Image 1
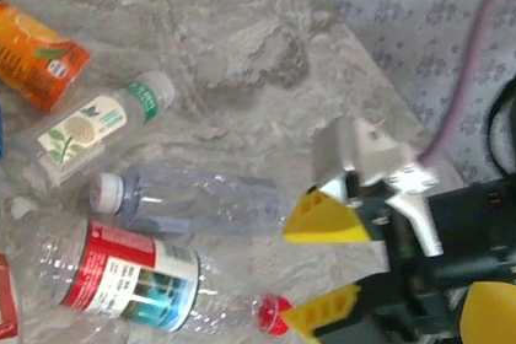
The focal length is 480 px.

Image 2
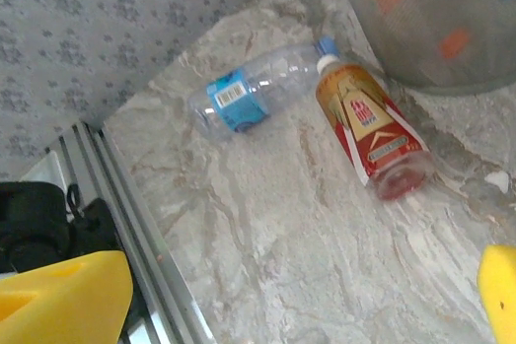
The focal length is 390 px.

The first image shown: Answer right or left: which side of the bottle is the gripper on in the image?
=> right
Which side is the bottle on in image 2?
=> right
